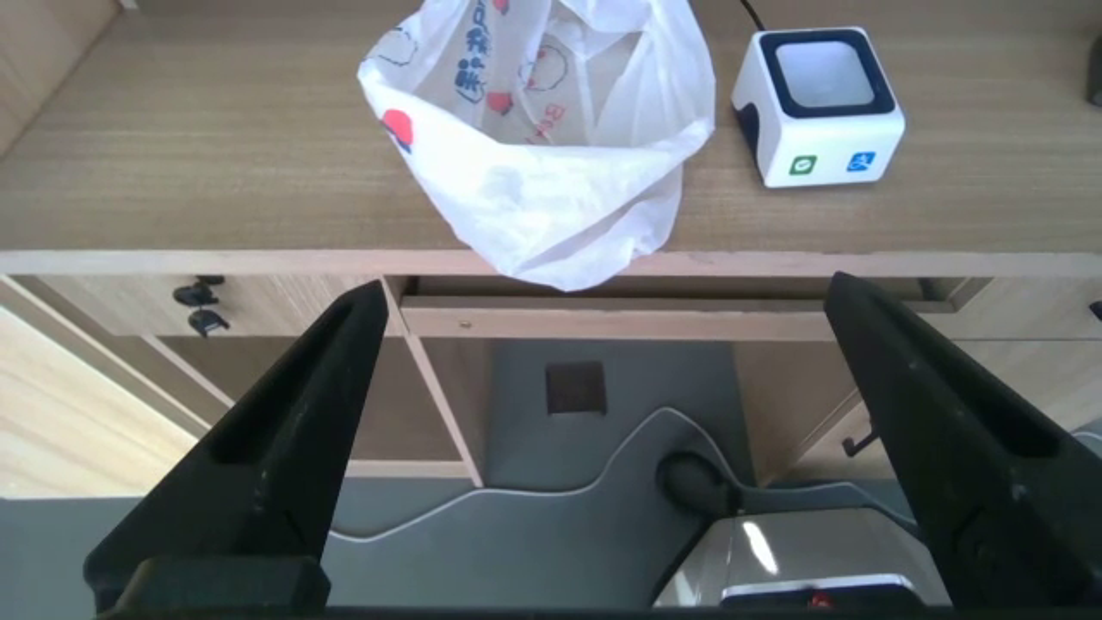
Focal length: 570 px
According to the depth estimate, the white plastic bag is 47.6 cm from the camera.
